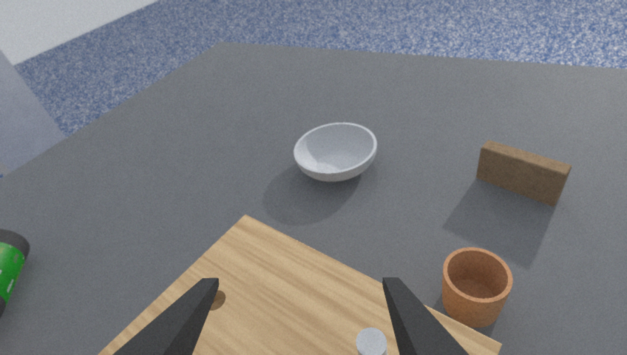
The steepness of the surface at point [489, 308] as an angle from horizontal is 88 deg.
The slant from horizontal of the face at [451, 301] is 87 deg.
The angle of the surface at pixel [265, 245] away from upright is 90 deg.
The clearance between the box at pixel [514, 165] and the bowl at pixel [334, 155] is 9 centimetres.
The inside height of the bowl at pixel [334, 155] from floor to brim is 2 centimetres.
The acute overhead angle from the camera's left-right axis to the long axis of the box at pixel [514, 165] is 44 deg.
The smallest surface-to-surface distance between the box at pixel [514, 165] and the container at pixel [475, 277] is 9 centimetres.
